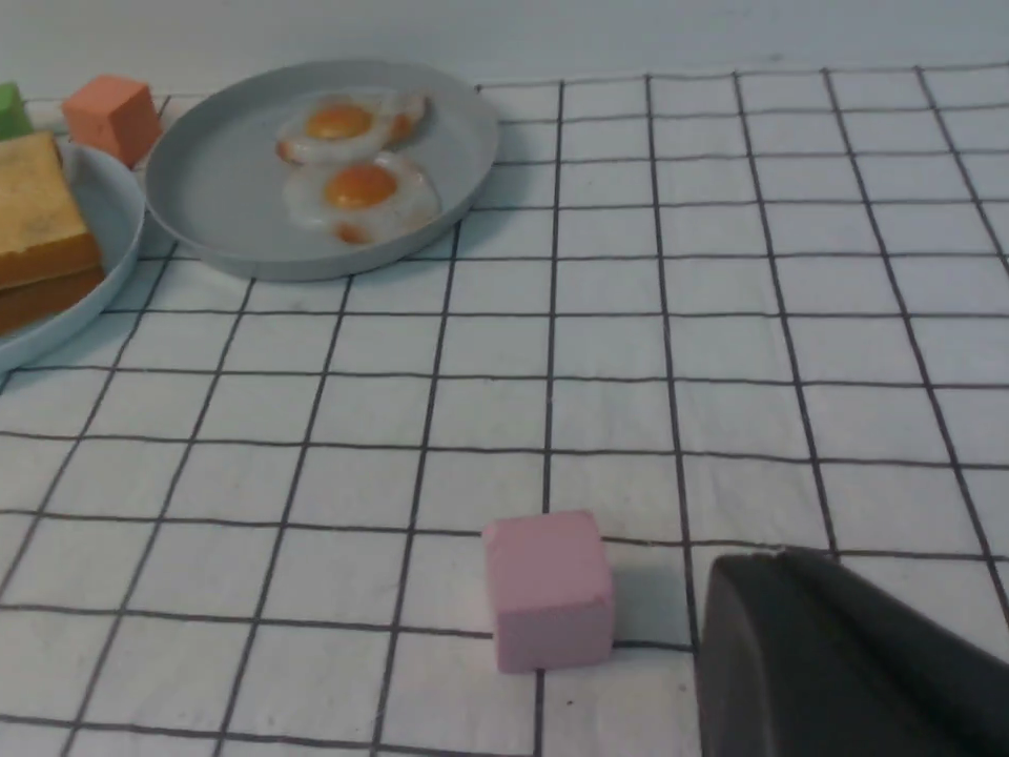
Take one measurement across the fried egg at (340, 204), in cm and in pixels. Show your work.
Physical size ~ 7.6 cm
Opposite edges: (288, 213), (433, 188)
Size in pixels = sqrt((433 - 288)**2 + (213 - 188)**2) = 147 px
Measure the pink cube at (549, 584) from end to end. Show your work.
Physical size ~ 4.7 cm
Opposite edges: (541, 515), (560, 667)
Size in pixels = sqrt((560 - 541)**2 + (667 - 515)**2) = 153 px
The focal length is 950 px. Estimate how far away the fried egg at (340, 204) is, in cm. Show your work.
Distance = focal length * physical size / size in pixels = 950 * 7.6 / 147 = 49.1 cm
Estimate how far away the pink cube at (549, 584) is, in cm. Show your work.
Distance = focal length * physical size / size in pixels = 950 * 4.7 / 153 = 29.2 cm
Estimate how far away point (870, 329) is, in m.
0.388
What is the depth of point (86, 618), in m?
0.336
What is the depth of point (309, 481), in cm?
37.1
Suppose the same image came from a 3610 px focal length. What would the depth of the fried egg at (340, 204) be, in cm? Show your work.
Distance = focal length * physical size / size in pixels = 3610 * 7.6 / 147 = 186.6 cm
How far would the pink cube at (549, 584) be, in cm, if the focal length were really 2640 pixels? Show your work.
Distance = focal length * physical size / size in pixels = 2640 * 4.7 / 153 = 81.1 cm
